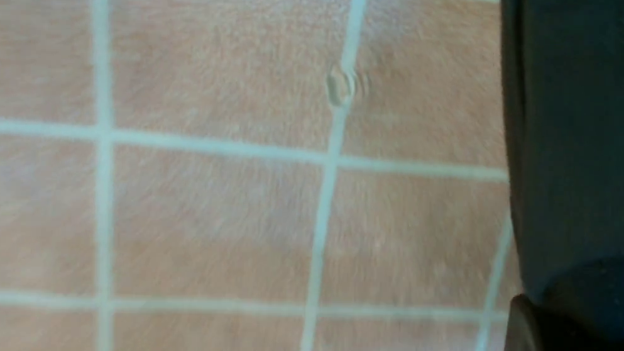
- far object the point at (228,201) vs the point at (540,296): The point at (228,201)
- the point at (228,201) / the point at (425,234) distance: 47 millimeters
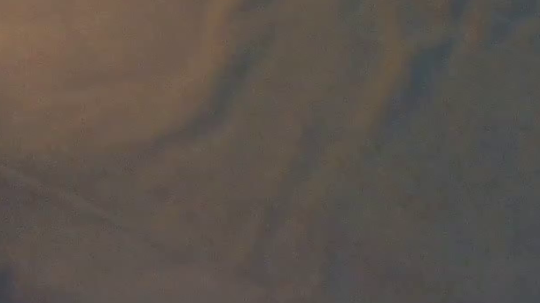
- far object the point at (35,221) vs the point at (433,268): The point at (35,221)
- the point at (127,186) / the point at (66,260) distance: 42 millimeters
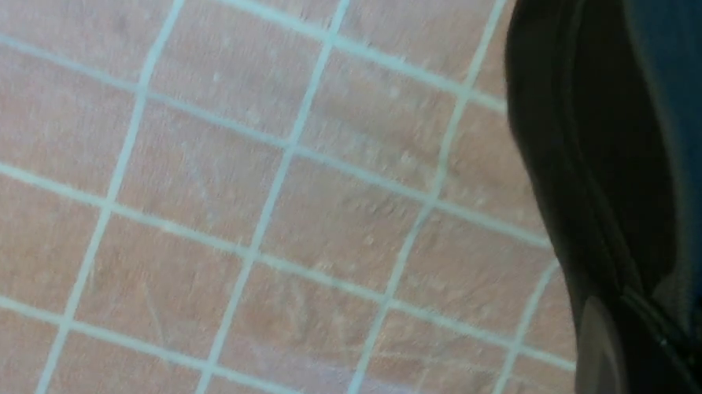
- far object the point at (396,283) vs the point at (655,310): The point at (396,283)
- the point at (396,283) / the point at (274,333) distance: 44 millimeters
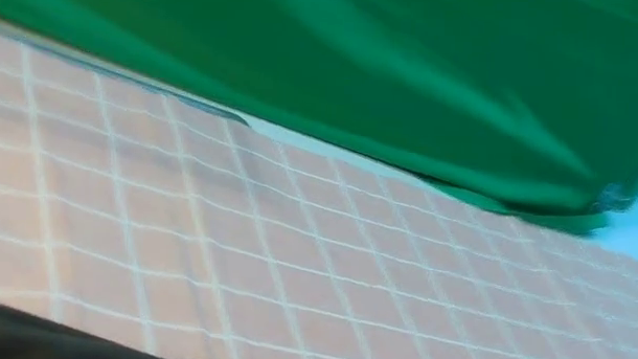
- far object the point at (60,232) vs the point at (32,71): The point at (32,71)
- the point at (32,71) / the point at (269,296) distance: 209 millimeters
